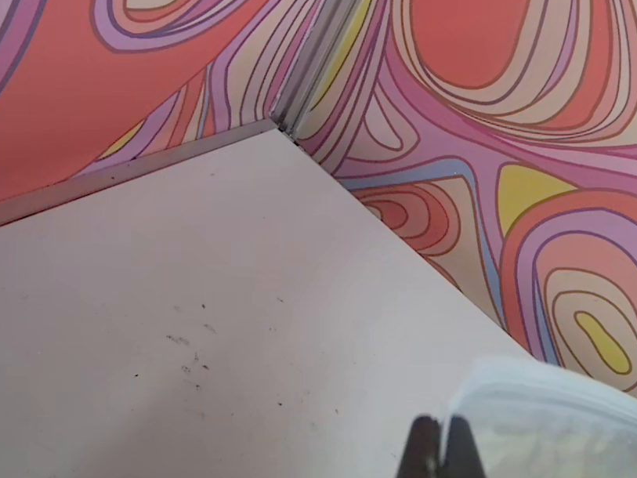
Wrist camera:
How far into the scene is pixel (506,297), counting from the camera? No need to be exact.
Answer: approximately 28 inches
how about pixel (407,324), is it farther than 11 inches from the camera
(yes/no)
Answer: yes
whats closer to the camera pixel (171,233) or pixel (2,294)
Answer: pixel (2,294)
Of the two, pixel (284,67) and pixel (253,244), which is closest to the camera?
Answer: pixel (253,244)
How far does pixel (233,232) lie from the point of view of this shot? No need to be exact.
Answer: approximately 23 inches
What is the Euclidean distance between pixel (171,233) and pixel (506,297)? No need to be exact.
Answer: approximately 17 inches
